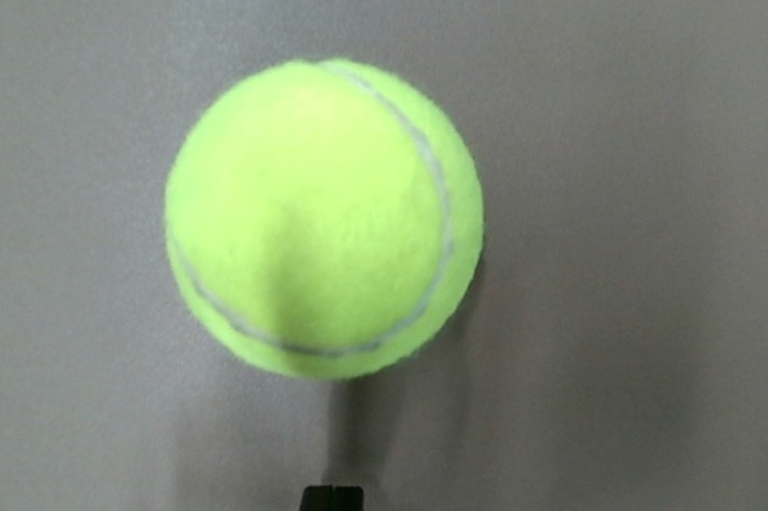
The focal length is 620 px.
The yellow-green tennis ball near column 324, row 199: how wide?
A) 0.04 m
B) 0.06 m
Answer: B)
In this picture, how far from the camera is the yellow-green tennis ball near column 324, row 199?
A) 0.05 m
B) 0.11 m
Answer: B)
